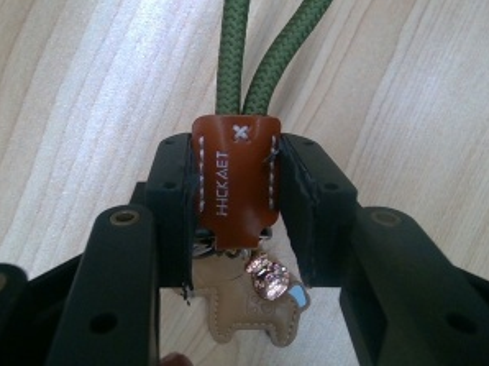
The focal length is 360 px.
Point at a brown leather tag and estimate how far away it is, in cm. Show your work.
Location: (233, 140)
Edges: (236, 115), (236, 248)
Size in the image = 248 - 115 = 133 px
Real size: about 3.4 cm
Distance from the camera = focal length * real size / size in the image = 360 * 3.4 / 133 = 9.2 cm
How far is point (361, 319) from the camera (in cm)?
6.9
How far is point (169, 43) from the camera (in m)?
0.14
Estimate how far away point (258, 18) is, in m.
0.15
